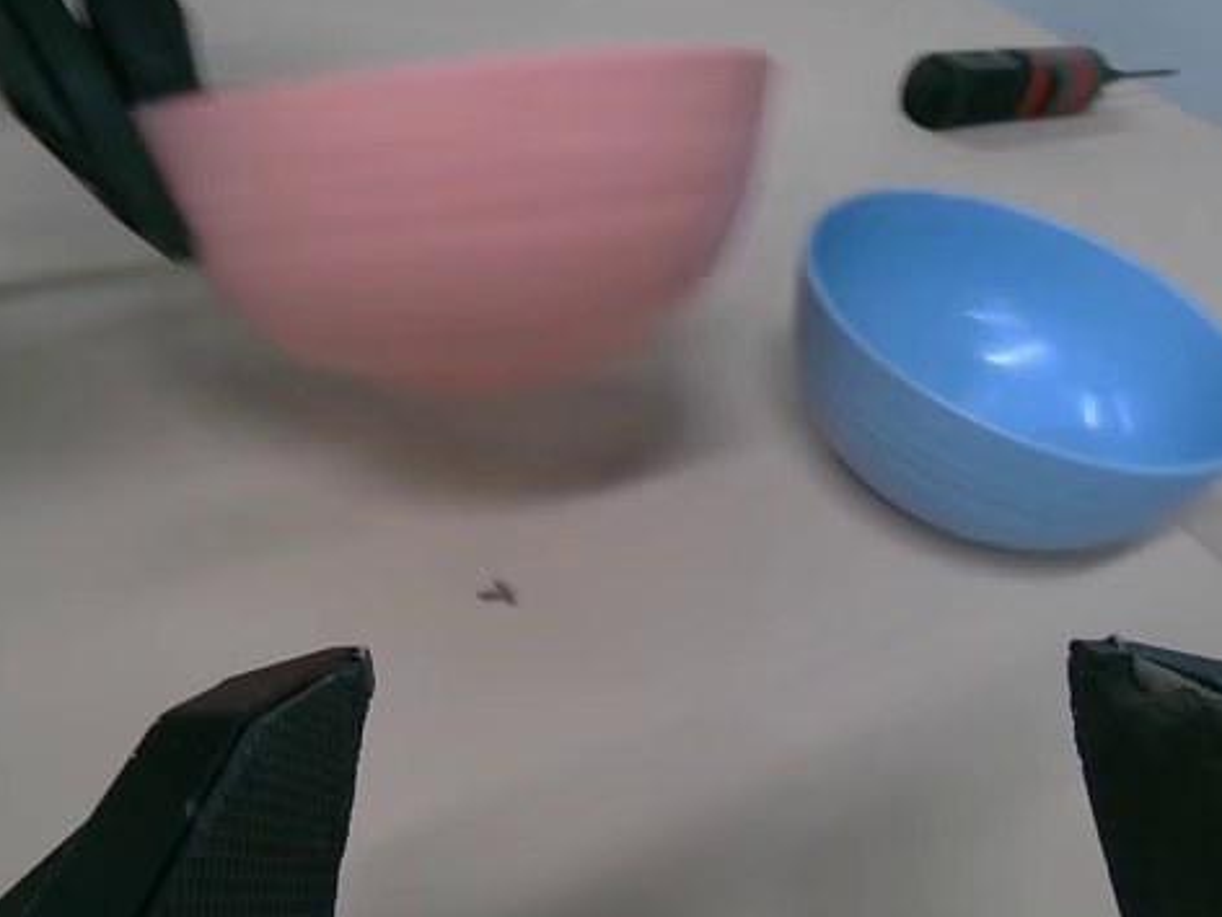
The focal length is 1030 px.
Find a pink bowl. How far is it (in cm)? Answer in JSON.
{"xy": [482, 224], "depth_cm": 18.9}
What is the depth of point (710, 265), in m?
0.230
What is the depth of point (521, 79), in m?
0.175
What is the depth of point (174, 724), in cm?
7.6
